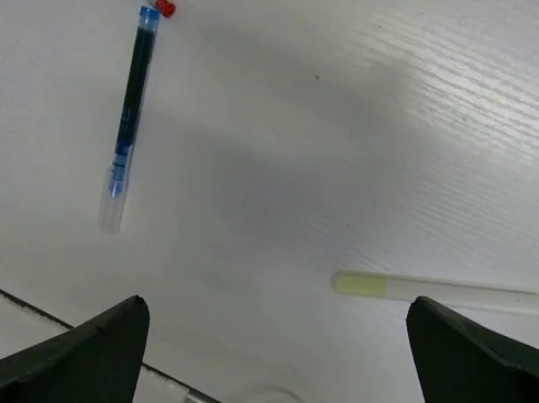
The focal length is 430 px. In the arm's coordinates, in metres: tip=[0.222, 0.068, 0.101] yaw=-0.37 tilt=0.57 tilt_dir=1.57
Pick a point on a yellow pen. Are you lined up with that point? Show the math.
Yellow pen: pixel (443, 292)
Where the gripper would land: (324, 216)
Offset right in the picture ≈ 0.072 m
Offset up in the picture ≈ -0.043 m
Picture right, in the arm's axes = (cos(yaw), sin(yaw)) = (cos(-0.37), sin(-0.37)) = (0.932, -0.362)
Picture up, in the arm's axes = (-sin(yaw), cos(yaw)) = (0.362, 0.932)
Move = offset right × picture right + offset up × picture up = 0.072 × (0.932, -0.362) + (-0.043) × (0.362, 0.932) = (0.052, -0.066) m
Target = tip + move = (0.222, 0.068) + (0.052, -0.066) = (0.274, 0.002) m
Distance to move = √(0.052² + (-0.066)²) = 0.084 m
Lined up (within 0.02 m)? 0.084 ≥ 0.02, so no
